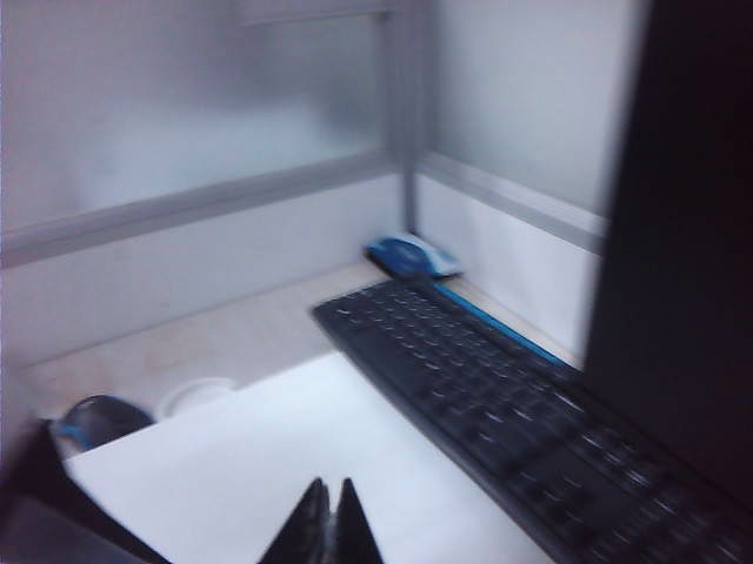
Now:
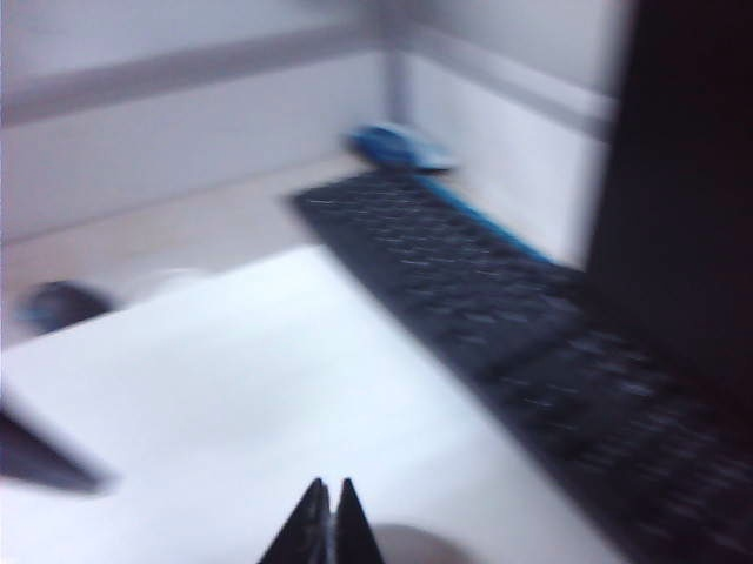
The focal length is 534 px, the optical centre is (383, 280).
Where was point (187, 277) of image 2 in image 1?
[221, 386]
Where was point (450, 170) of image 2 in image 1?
[462, 275]
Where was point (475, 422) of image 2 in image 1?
[494, 518]
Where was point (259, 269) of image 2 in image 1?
[288, 376]
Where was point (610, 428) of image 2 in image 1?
[617, 519]
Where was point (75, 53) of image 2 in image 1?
[130, 192]
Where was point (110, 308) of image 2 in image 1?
[150, 417]
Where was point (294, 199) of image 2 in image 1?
[316, 309]
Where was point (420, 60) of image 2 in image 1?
[431, 181]
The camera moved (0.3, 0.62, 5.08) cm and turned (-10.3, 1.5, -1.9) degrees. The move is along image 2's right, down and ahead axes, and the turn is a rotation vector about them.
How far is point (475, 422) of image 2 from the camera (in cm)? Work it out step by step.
Match in image 1: (494, 518)
Lens distortion: small
Corrected for the turn = (494, 518) rotated by (10.3, -1.5, 1.9) degrees = (467, 413)
Parallax in y = 413 - 422 = -9 px, too small to triangulate
Depth by eye: about 34.0 cm
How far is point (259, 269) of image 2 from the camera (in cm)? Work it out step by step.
Match in image 1: (288, 376)
Lens distortion: small
Corrected for the turn = (288, 376) rotated by (10.3, -1.5, 1.9) degrees = (274, 276)
Parallax in x = 274 - 259 = 15 px
Pixels from centre = 274 - 383 = -109 px
Depth = (focal length * move right - pixels from centre * move ahead) / parallax = (534 * 0.3 - (-109) * 5.08) / 15 = (160.2 - (-553.72)) / 15 = 713.92 / 15 = 47.6 cm
